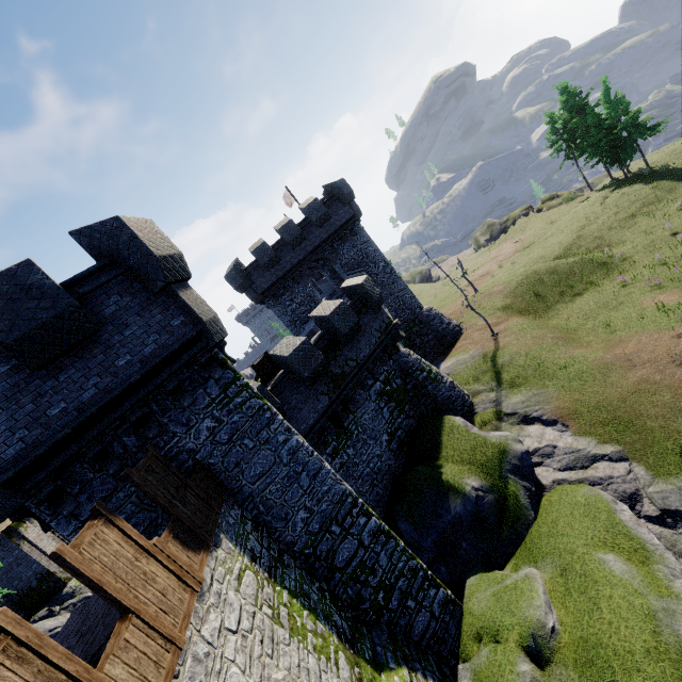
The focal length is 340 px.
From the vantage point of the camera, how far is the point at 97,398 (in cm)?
731

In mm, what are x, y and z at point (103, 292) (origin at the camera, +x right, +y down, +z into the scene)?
(-5432, -1111, 7812)

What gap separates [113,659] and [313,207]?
83.7ft

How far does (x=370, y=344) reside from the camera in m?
18.2

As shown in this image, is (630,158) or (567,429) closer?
(567,429)

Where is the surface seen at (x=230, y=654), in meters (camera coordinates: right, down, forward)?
(-1.73, 4.92, 5.35)

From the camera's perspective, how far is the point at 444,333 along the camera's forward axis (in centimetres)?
2800

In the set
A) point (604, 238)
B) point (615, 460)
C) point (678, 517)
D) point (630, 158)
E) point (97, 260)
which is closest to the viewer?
point (97, 260)

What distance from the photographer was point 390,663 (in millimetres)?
8844

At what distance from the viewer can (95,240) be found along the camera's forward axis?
797 cm

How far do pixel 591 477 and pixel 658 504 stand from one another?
2039mm

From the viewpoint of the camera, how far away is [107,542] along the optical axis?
16.3ft

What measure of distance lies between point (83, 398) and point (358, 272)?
19.1m

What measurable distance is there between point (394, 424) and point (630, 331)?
12985 millimetres

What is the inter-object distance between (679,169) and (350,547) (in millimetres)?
42169

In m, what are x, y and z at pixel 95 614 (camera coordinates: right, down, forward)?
(-5.23, 5.82, 7.26)

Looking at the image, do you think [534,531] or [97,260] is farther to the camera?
[534,531]

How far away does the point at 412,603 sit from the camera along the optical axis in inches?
424

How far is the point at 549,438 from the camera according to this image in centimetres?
1538

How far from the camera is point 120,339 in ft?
25.5

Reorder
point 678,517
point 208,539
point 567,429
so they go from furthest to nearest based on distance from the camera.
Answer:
1. point 567,429
2. point 678,517
3. point 208,539

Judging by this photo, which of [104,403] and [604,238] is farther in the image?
[604,238]

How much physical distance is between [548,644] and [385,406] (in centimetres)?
1105
